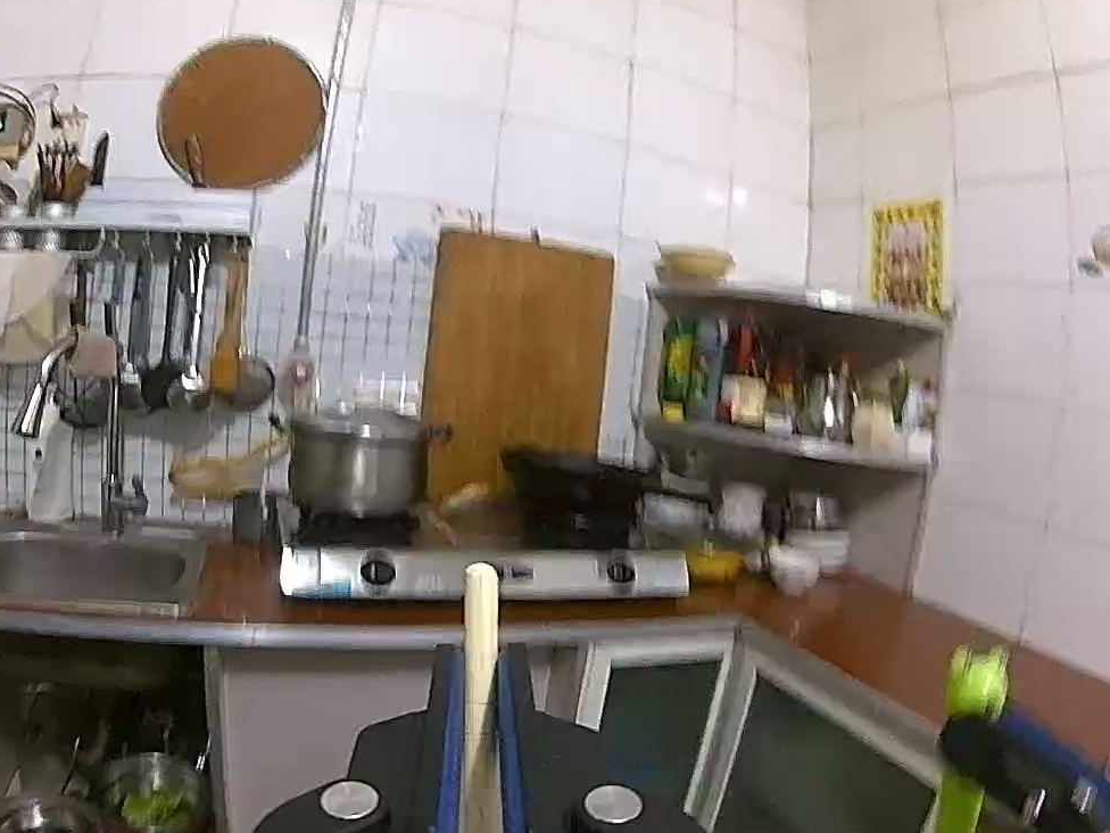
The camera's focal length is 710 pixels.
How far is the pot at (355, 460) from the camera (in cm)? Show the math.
True size ≈ 23.2 cm
Edges: (290, 461), (425, 461)
Size in pixels = 425 - 290 = 135 px
Distance = focal length * true size / size in pixels = 710 * 23.2 / 135 = 122.0 cm
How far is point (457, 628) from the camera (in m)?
1.030
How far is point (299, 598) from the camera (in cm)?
107.0
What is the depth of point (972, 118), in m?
1.179
